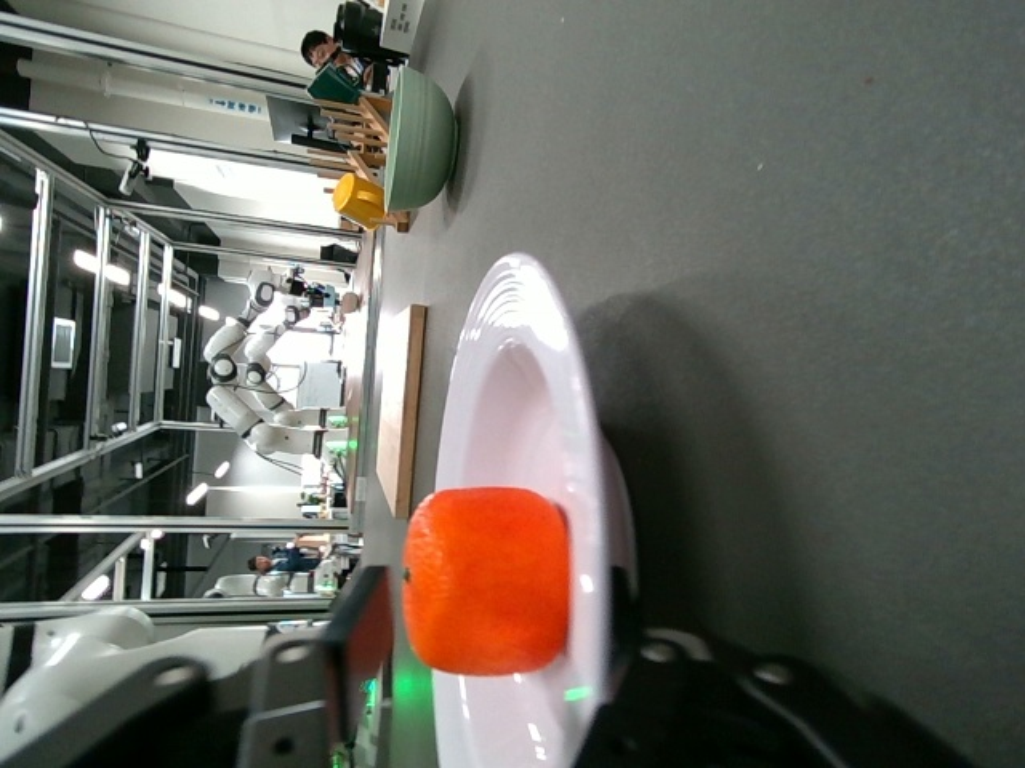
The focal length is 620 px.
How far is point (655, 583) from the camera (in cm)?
17.4
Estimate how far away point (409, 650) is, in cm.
60.7
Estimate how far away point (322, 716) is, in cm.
9.8
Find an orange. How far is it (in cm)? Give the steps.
Location: (489, 580)
Opposite edges: (486, 487), (486, 676)
Apparent span = 676 − 487 = 189 px
Real span ≈ 5.9 cm
Depth = focal length × real span / apparent span = 620 × 5.9 / 189 = 19.4 cm
